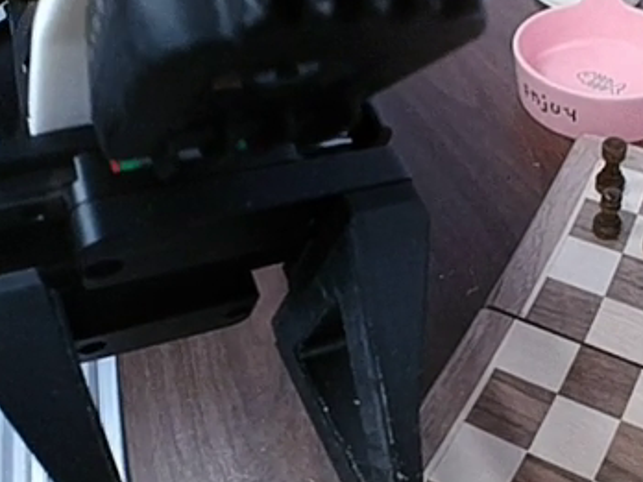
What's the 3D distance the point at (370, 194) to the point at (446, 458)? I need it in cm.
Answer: 16 centimeters
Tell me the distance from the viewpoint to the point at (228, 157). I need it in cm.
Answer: 12 centimeters
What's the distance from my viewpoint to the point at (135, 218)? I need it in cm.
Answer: 11 centimeters
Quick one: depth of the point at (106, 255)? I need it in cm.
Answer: 11 centimeters
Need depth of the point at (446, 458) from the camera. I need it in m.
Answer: 0.25 meters
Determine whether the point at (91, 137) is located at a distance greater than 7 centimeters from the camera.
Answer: yes
